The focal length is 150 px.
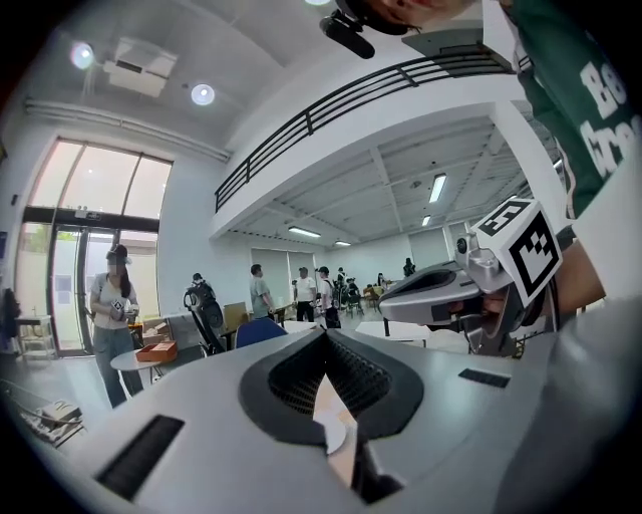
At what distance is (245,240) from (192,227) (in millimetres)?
1439

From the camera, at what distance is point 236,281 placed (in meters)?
3.543

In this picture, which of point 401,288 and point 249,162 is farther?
point 249,162

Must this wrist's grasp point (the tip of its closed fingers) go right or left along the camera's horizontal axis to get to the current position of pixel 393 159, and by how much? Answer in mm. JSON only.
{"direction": "right", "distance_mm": 1038}

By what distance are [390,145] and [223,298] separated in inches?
171.15

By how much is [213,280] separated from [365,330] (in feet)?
11.135

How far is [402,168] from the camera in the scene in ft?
6.883

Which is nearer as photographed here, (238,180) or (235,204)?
(235,204)

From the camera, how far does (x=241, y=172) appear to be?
8.824 feet

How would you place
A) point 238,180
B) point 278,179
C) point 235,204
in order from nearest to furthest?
1. point 278,179
2. point 235,204
3. point 238,180

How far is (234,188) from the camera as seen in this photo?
2910mm

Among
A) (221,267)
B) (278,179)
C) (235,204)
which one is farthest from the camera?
(221,267)

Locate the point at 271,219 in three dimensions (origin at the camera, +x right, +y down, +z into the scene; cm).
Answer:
(-120.5, -87.3, 342.4)

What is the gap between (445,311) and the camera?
11.5 centimetres

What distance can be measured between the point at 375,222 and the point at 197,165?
5.374 m

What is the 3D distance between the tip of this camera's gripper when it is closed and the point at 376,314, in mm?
4565

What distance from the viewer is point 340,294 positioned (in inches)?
105.62

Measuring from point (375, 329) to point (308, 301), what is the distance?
203.1 cm

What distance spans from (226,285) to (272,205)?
90.57 inches

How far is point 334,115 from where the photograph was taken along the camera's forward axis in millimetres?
1651

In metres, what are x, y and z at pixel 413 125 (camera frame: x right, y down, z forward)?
(0.893, -1.277, 1.077)

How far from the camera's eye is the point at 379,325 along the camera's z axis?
1.466 metres

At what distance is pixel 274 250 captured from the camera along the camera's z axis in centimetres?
490.6

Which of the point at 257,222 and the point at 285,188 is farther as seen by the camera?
the point at 257,222

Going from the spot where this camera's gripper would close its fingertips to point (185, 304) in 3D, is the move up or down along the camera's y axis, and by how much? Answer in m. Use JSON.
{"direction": "down", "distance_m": 0.315}

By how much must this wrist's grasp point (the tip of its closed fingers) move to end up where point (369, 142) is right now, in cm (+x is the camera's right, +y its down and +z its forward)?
(47.6, -123.0, 120.0)

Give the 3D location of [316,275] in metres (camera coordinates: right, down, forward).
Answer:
(-0.240, 0.771, 6.019)
